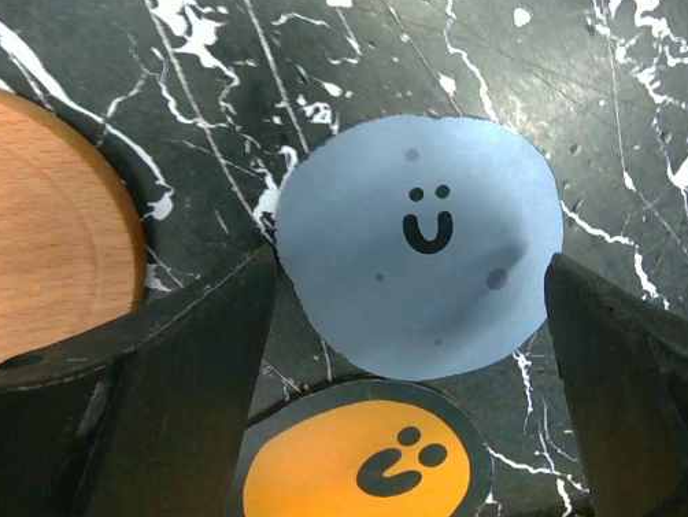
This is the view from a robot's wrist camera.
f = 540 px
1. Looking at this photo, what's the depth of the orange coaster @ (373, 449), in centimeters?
The orange coaster @ (373, 449) sits about 17.4cm away.
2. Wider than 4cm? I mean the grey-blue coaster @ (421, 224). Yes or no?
Yes
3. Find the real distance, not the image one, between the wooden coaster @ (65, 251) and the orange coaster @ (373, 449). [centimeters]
~10.9cm
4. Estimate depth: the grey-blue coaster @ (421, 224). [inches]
Approximately 6.1in.
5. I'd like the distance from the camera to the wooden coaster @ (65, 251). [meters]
About 0.133m from the camera.
